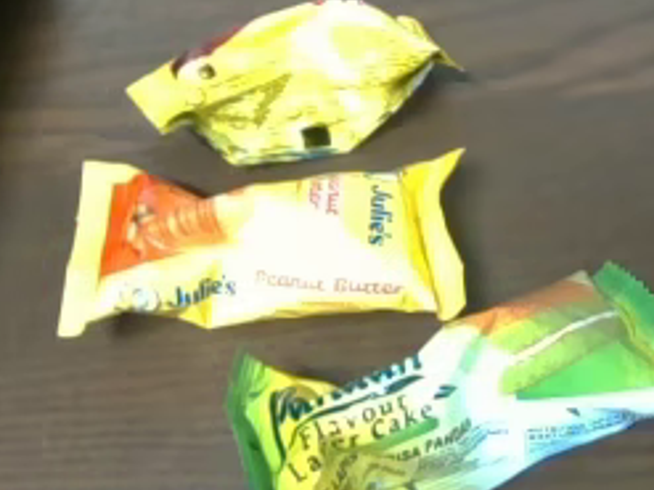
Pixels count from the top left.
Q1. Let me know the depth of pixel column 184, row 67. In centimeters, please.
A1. roughly 29.2 cm

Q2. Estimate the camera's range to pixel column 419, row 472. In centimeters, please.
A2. roughly 21.0 cm

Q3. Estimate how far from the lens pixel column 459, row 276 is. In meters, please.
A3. roughly 0.251 m

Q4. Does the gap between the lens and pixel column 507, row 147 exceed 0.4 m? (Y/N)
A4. N

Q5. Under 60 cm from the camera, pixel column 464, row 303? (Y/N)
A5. Y

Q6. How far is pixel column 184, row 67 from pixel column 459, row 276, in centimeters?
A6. roughly 11.9 cm

